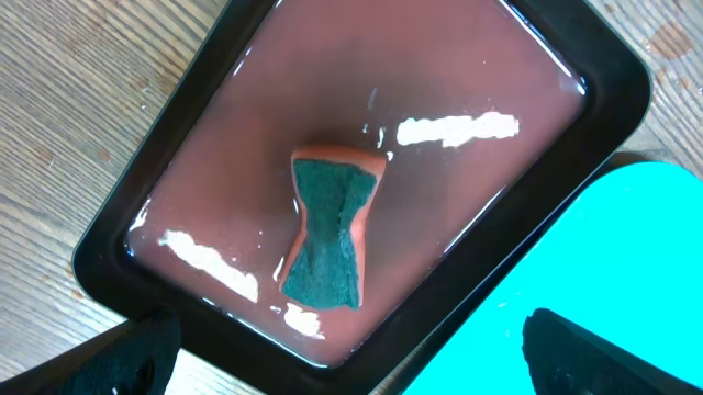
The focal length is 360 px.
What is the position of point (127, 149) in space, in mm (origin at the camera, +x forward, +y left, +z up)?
(212, 135, 29)

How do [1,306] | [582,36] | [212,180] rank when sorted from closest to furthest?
[582,36]
[212,180]
[1,306]

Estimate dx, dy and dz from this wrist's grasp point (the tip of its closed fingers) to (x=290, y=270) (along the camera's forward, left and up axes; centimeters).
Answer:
(11.5, 3.6, -0.9)

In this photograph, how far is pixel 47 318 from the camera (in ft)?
0.806

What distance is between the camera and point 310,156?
193 millimetres

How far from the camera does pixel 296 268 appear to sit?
0.683ft

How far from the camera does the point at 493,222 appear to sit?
22.0cm

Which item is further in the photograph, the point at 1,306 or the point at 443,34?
the point at 1,306

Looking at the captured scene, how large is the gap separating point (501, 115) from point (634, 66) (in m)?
0.063

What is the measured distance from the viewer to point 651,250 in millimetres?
238

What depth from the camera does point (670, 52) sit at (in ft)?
0.663

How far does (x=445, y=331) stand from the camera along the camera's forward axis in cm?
24.8

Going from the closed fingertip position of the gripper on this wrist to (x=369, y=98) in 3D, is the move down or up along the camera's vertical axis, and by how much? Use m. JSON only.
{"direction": "up", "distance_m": 0.091}

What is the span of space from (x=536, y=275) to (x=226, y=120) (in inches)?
8.80

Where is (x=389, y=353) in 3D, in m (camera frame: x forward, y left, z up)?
(0.228, -0.023, -0.100)

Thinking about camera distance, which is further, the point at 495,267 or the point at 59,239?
the point at 59,239

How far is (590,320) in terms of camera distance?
0.255 metres

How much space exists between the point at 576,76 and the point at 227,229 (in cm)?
22.5

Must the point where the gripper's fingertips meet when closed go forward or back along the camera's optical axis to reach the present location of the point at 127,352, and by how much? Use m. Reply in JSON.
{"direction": "back", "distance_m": 0.022}

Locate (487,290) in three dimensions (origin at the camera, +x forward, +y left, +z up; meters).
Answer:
(0.229, -0.086, -0.059)

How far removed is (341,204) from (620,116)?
15.1cm

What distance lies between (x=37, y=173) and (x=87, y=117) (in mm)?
50

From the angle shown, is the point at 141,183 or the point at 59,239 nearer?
the point at 141,183

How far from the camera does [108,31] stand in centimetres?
19.2

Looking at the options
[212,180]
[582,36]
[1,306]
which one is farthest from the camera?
[1,306]

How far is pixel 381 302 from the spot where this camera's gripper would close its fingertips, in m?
0.155
